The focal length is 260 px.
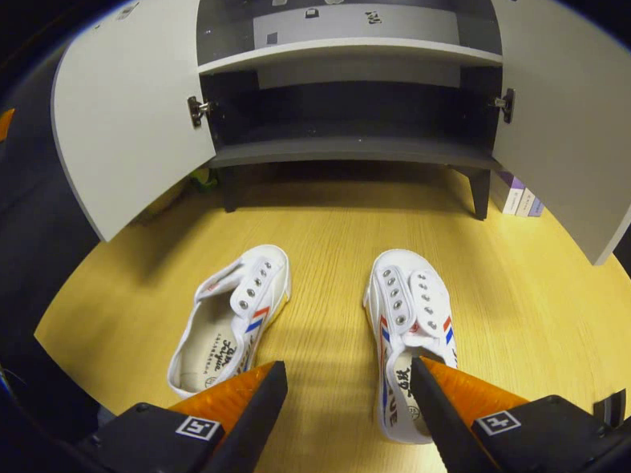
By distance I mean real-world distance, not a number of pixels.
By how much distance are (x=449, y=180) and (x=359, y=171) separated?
0.676 ft

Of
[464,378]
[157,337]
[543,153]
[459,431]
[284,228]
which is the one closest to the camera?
[459,431]

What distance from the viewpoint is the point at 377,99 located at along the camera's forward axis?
0.512 metres

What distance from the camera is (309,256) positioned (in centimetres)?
35.5

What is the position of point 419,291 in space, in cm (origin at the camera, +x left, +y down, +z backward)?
(-9.5, 5.7, -21.6)

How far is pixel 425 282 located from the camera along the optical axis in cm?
23.0

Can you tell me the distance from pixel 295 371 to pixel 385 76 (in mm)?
659

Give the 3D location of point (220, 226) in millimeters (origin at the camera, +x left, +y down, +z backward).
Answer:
(171, -22, -439)

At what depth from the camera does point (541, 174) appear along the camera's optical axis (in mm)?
183

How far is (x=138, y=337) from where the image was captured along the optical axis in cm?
26.1

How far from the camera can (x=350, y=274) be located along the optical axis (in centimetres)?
31.9

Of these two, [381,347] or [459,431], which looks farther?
[381,347]

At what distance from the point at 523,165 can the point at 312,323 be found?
330mm

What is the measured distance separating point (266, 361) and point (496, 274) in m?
0.318

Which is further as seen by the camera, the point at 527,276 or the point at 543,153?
the point at 527,276

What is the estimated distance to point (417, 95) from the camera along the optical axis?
479 millimetres

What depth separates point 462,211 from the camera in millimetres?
407

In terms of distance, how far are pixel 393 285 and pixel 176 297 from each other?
0.289m

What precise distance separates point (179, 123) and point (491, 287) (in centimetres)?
49.9

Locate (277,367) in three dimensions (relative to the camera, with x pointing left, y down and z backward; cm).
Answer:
(2.5, 8.9, -13.6)

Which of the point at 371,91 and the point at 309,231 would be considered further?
the point at 371,91

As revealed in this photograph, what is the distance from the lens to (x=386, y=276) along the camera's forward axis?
0.813 ft

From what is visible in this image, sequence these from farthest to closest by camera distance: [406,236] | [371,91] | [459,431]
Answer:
[371,91] > [406,236] > [459,431]
